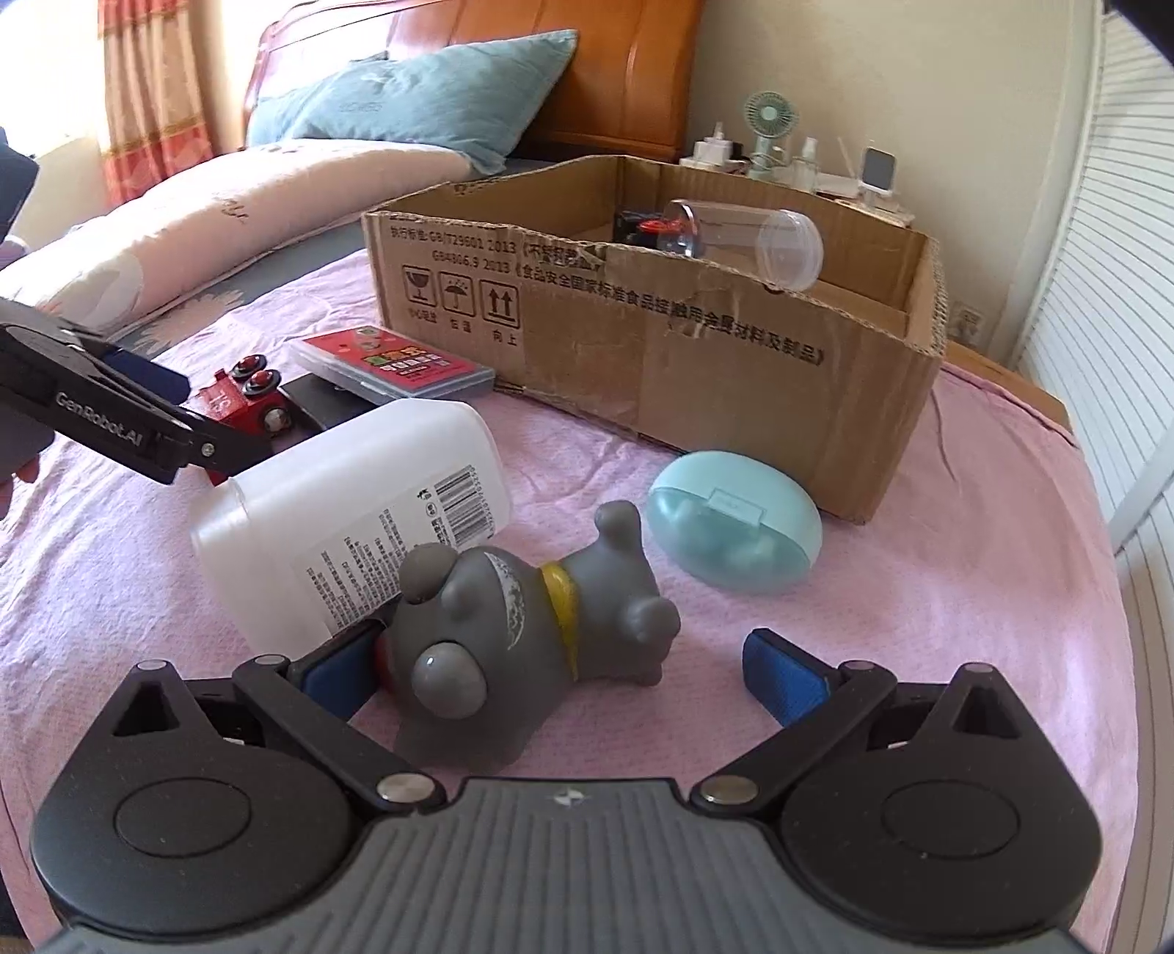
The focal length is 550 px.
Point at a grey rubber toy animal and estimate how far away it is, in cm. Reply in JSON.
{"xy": [486, 641], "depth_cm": 10.5}
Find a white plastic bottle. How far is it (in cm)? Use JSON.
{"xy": [303, 541], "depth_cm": 12.0}
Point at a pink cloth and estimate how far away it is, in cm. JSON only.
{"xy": [984, 555], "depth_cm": 17.8}
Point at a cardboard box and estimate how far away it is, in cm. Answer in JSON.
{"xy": [503, 273], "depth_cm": 20.1}
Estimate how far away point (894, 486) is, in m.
0.20
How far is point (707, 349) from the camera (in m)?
0.17
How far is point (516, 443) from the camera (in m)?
0.22
